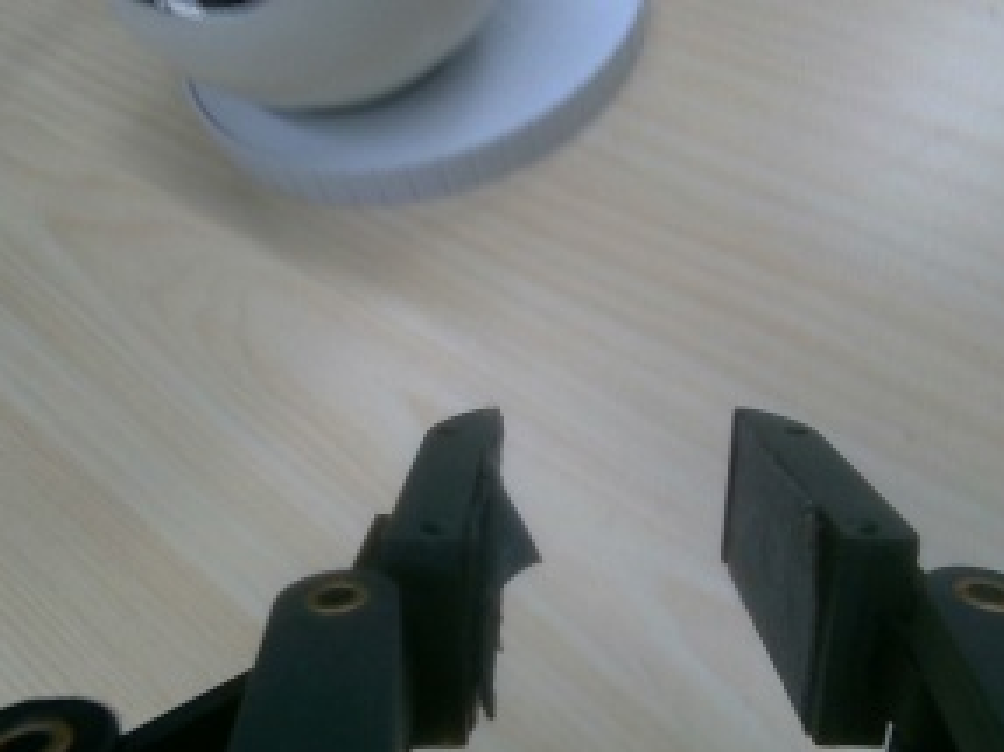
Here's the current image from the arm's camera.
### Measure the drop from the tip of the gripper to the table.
Roughly 0.076 m.

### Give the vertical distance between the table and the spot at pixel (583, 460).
Roughly 0.000 m.

